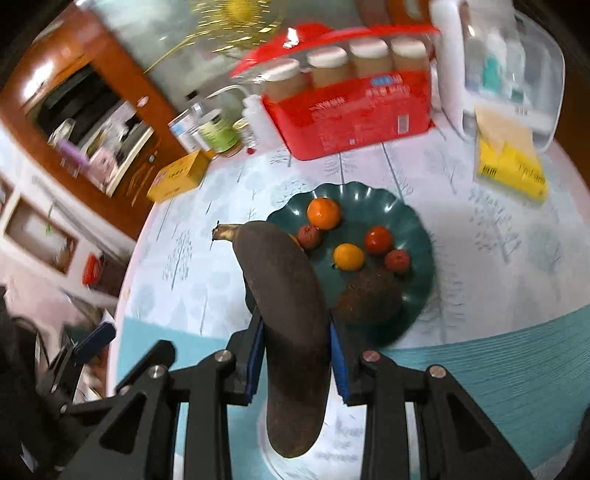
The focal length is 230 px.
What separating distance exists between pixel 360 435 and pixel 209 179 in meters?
0.573

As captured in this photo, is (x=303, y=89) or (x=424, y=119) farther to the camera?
(x=424, y=119)

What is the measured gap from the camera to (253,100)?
373 mm

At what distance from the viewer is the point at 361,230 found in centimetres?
29.1

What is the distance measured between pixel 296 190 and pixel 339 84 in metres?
0.192

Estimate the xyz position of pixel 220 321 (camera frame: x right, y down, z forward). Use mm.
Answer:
(-113, 100, 313)

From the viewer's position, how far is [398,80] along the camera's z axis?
23.5cm

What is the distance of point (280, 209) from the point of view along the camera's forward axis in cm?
33.3

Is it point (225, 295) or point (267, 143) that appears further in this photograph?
point (267, 143)

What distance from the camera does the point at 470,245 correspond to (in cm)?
23.1

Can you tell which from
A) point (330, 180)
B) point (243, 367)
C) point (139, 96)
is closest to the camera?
point (243, 367)

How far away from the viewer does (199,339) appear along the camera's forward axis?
311mm

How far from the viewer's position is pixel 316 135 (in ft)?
1.117

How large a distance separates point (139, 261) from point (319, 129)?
50.5 cm

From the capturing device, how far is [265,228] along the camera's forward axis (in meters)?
0.113

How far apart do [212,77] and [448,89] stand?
0.535 m

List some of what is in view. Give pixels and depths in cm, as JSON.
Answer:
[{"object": "brown rough-skinned fruit", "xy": [369, 299], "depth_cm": 19.9}]

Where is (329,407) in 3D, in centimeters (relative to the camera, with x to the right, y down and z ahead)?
(3.8, 17.4, 21.2)
